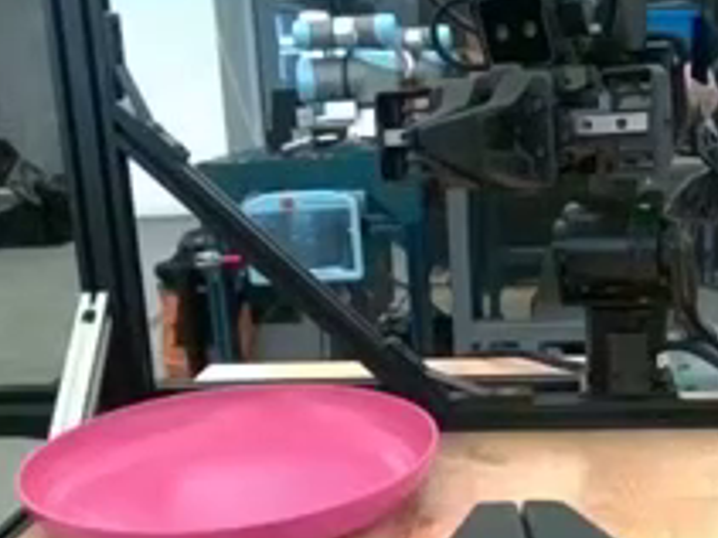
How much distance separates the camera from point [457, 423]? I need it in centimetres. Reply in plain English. It's roughly 77.2 centimetres from the lens.
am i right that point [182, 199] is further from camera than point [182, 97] No.
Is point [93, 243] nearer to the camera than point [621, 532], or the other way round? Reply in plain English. I'd say point [621, 532].
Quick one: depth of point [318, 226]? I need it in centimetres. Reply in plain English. Looks like 290.8 centimetres.
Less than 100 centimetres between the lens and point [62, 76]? Yes.
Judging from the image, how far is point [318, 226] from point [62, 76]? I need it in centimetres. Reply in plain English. Around 214.1 centimetres.
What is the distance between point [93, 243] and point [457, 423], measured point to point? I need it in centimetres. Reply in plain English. About 28.6 centimetres, straight-line.
